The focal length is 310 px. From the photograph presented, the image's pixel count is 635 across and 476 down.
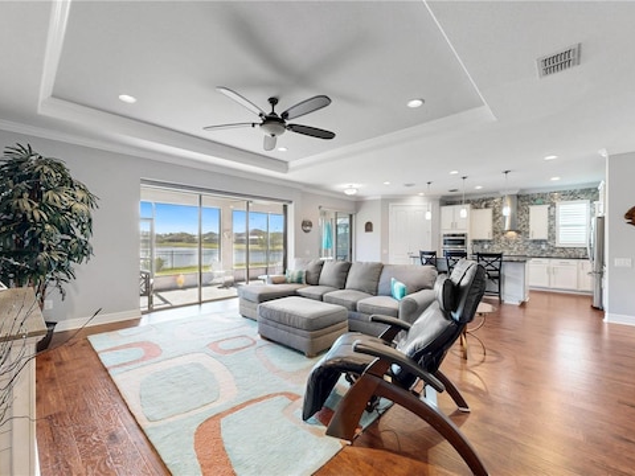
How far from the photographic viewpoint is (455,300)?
1993 millimetres

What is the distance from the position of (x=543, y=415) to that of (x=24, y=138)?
590cm

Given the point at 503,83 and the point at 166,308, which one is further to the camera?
the point at 166,308

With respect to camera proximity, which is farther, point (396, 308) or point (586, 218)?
point (586, 218)

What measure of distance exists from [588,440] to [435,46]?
9.30 ft

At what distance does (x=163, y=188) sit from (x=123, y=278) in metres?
1.54

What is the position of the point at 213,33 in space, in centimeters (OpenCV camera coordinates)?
(-75, -146, 217)

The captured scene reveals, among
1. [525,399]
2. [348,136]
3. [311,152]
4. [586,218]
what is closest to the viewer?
[525,399]

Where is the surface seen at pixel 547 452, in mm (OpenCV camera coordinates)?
(1358, 1278, 1865)

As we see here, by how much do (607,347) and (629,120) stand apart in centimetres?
255

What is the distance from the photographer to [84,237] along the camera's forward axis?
364cm

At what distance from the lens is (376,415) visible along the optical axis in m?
2.20

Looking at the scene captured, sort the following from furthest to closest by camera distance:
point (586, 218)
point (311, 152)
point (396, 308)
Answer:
point (586, 218), point (311, 152), point (396, 308)

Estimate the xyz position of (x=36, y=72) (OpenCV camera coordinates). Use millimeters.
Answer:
(-2306, -1358, 2444)

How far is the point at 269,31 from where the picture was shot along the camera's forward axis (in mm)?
2128

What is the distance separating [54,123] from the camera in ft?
11.4

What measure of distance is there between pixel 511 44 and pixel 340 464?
2.83 m

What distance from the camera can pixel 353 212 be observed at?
9.35m

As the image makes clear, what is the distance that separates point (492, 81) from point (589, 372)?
2.80 m

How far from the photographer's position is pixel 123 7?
191 cm

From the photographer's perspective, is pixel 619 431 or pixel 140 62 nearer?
pixel 619 431

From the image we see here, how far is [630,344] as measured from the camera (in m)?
3.70

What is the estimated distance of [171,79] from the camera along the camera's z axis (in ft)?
9.08
